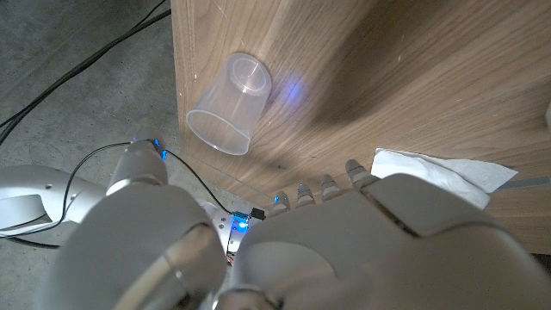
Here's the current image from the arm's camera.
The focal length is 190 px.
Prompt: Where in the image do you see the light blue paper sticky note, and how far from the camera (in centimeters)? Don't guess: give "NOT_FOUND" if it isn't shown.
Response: NOT_FOUND

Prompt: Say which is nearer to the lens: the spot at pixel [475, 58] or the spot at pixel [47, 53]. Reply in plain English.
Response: Comparing how far the spot at pixel [475, 58] and the spot at pixel [47, 53] are from the camera, the nearer is the spot at pixel [475, 58].

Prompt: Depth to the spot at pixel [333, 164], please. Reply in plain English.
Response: The spot at pixel [333, 164] sits 36.9 cm from the camera.

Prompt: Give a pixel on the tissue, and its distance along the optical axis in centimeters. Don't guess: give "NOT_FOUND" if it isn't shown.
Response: [443, 175], 25.9 cm

